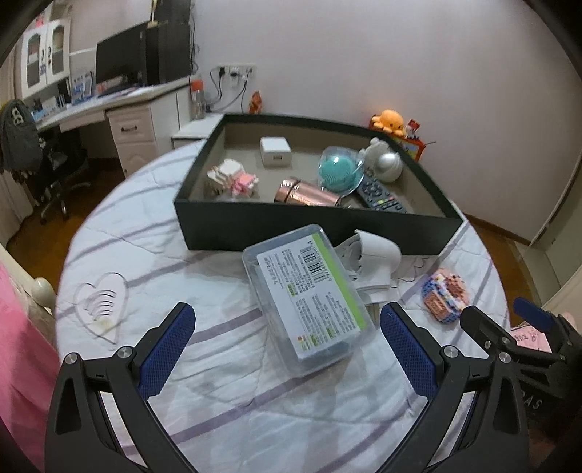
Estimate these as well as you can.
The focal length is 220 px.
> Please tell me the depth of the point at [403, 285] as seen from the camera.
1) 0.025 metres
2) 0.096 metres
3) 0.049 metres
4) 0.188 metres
4
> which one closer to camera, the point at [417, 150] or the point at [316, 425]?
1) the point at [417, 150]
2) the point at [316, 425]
2
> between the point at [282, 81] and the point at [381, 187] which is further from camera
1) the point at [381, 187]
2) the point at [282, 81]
2
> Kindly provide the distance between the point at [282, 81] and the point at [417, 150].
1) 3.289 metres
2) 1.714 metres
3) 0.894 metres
3
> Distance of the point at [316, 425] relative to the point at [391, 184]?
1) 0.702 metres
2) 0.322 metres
2
